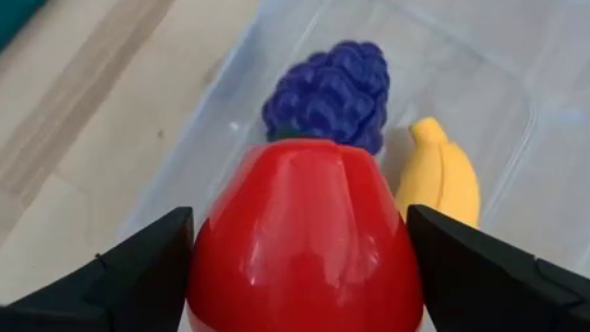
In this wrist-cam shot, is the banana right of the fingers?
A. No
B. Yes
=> B
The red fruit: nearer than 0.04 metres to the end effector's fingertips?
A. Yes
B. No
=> A
